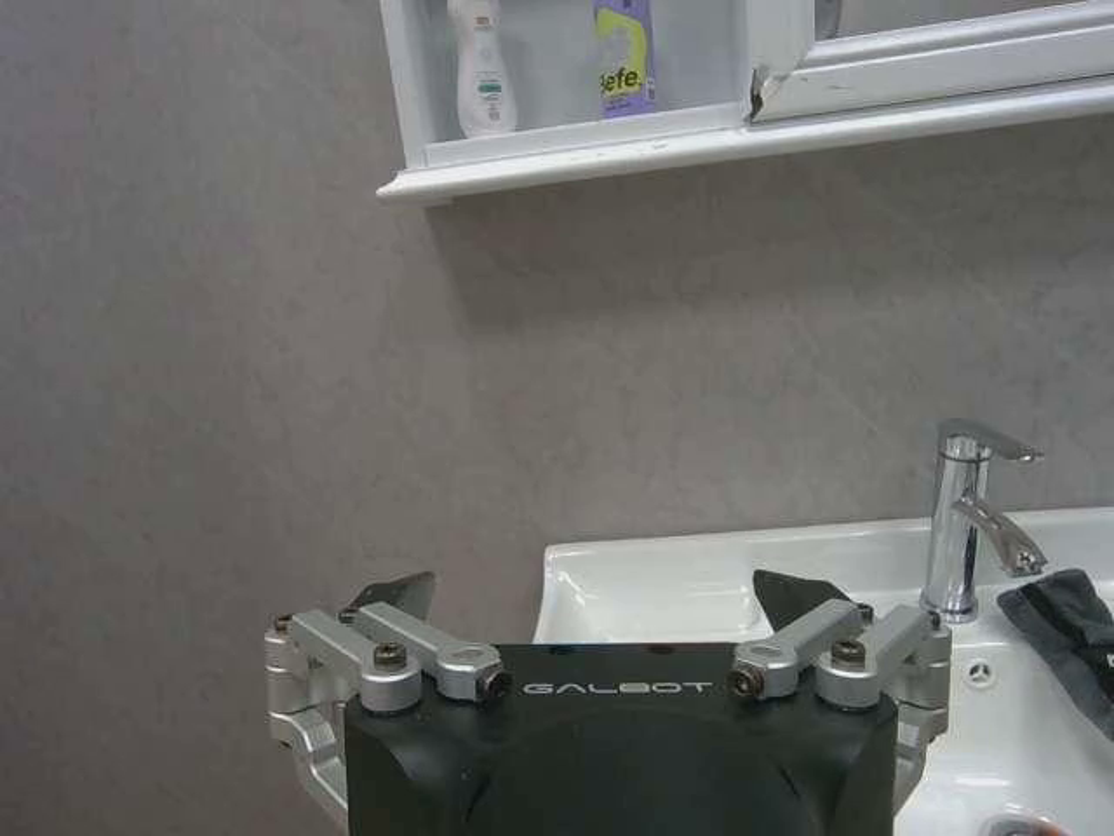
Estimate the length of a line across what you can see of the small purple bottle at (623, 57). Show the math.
Physical span ≈ 4.0 cm
Opposite edges: (601, 59), (651, 56)
Apparent span = √((651 − 601)² + (59 − 56)²) = 50 px
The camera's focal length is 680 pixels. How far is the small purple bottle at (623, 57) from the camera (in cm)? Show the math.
Depth = focal length × physical span / apparent span = 680 × 4.0 / 50 = 54.4 cm
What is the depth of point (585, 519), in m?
0.738
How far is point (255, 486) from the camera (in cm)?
76.6
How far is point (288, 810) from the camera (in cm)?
89.6
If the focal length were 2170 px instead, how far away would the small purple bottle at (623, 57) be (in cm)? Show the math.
Depth = focal length × physical span / apparent span = 2170 × 4.0 / 50 = 173.6 cm
